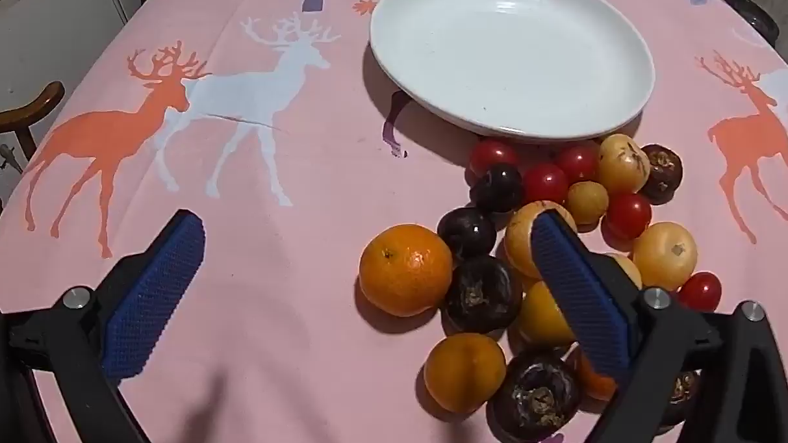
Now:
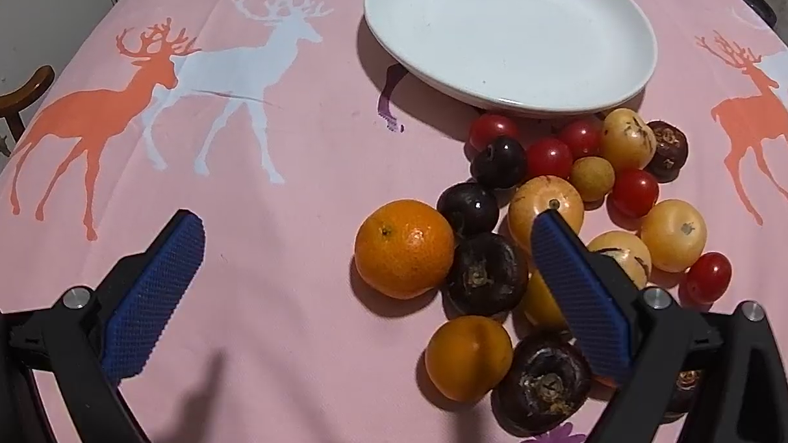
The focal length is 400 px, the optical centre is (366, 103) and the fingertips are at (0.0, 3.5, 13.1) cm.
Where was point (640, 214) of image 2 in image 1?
[632, 236]
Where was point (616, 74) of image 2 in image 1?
[614, 99]
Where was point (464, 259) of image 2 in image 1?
[462, 280]
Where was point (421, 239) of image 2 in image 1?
[422, 262]
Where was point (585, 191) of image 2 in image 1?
[580, 214]
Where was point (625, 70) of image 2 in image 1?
[623, 94]
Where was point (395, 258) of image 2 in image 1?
[397, 279]
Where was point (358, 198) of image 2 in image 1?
[362, 222]
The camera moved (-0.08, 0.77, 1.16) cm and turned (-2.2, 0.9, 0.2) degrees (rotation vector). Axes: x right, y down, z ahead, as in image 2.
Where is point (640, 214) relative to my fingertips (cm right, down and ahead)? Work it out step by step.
Same point in image 1: (632, 236)
Lens distortion: too large to triangulate
Depth by eye ≈ 18.8 cm
Right of the camera ≈ 16.1 cm
Down from the camera ≈ 6.5 cm
Offset = (right, down, depth) − fingertips = (16.1, 6.5, 18.8) − (0.0, 3.5, 13.1) = (16.1, 3.0, 5.7) cm
Between the fingers? no
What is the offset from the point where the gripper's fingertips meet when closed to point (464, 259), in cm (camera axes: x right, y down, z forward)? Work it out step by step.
Same point in image 1: (462, 280)
Lens distortion: too large to triangulate
Depth by eye ≈ 17.5 cm
Right of the camera ≈ 4.6 cm
Down from the camera ≈ 7.4 cm
Offset = (right, down, depth) − fingertips = (4.6, 7.4, 17.5) − (0.0, 3.5, 13.1) = (4.6, 3.9, 4.4) cm
Between the fingers? no
